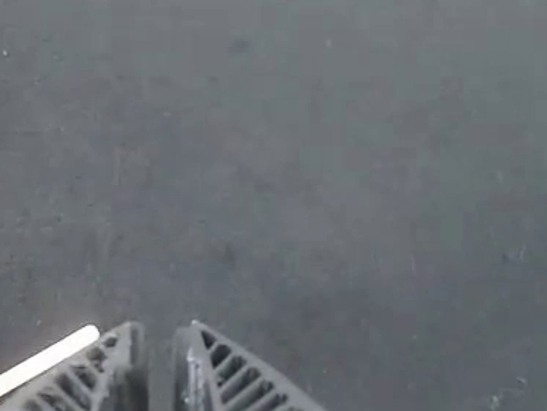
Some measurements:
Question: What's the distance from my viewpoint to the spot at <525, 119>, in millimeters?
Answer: I'd estimate 252 mm.

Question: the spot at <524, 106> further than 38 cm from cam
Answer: No

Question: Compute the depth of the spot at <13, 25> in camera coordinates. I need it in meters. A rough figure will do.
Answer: 0.27 m.

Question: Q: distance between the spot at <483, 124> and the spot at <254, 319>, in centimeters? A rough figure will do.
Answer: Estimated: 11 cm.

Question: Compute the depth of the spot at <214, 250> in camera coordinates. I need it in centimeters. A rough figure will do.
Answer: 22 cm or so.

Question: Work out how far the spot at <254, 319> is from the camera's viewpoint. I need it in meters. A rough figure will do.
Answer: It's 0.21 m away.

